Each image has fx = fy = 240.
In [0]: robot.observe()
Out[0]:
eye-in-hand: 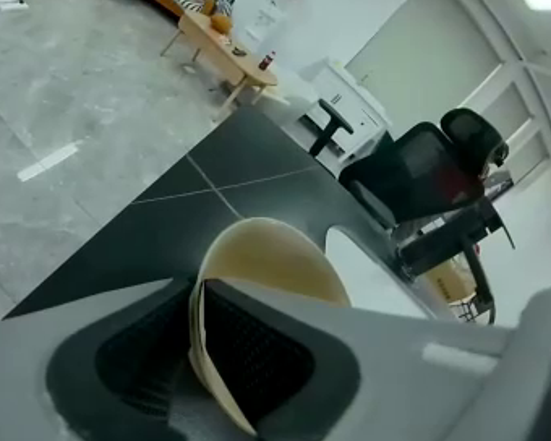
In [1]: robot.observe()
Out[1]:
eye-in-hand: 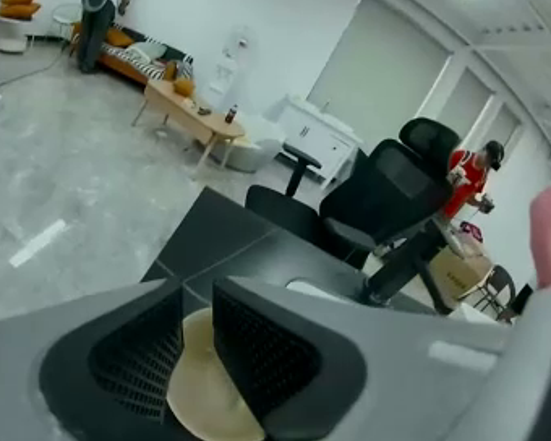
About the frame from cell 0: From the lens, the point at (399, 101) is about 3.0 m away.
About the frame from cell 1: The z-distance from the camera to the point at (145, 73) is 2.2 m.
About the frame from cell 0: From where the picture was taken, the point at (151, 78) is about 1.4 m away.
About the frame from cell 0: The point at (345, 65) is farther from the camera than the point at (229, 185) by 2.6 m.
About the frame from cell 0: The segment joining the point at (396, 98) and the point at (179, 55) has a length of 2.8 m.
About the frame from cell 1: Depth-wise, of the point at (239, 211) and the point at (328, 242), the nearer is the point at (239, 211).
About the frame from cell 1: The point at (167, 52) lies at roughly 2.6 m from the camera.
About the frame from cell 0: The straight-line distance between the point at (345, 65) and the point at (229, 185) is 3.3 m.
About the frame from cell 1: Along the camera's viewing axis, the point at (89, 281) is 0.9 m out.
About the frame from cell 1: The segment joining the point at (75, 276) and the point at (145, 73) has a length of 2.5 m.
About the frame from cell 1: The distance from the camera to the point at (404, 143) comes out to 1.2 m.
